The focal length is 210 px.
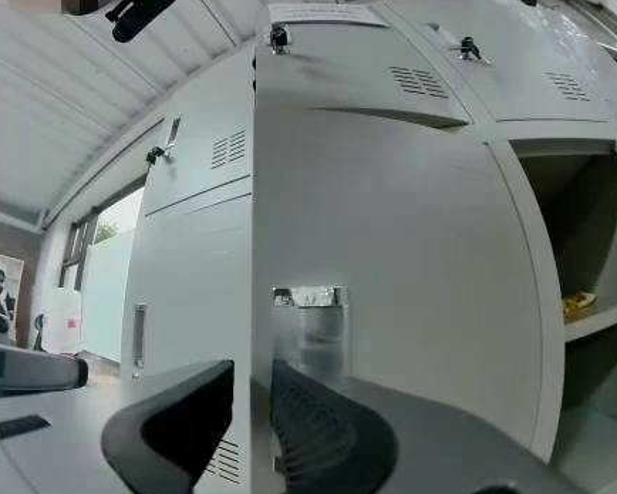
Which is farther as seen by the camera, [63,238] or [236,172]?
[63,238]

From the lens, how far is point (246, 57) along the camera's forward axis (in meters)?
0.411

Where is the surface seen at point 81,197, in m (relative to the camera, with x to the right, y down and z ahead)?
(-2.811, -0.693, 1.731)

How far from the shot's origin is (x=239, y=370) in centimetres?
21.3

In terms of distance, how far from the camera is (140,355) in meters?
0.254

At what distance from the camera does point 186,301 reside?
0.259 meters

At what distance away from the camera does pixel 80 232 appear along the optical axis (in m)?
2.036

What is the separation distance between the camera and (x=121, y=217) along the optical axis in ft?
5.881

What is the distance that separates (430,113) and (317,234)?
0.215m

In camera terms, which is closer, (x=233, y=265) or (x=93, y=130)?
(x=233, y=265)

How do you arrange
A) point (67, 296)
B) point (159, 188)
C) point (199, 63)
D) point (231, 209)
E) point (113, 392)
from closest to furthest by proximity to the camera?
point (113, 392), point (231, 209), point (159, 188), point (67, 296), point (199, 63)

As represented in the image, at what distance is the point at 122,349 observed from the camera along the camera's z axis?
268 mm

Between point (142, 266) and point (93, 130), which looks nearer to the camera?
point (142, 266)

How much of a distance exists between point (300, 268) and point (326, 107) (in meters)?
0.173

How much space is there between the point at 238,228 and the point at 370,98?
0.221 m

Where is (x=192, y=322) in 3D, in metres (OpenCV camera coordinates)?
(-0.151, 0.102, 0.247)

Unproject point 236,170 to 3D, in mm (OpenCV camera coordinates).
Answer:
(-105, -118, 301)

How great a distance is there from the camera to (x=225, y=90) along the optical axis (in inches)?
15.33

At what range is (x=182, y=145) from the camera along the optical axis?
374mm

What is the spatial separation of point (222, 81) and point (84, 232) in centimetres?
327.4

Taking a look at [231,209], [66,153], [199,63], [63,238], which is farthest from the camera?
[63,238]

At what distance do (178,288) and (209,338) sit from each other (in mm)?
94

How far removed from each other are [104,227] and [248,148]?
2.843 m
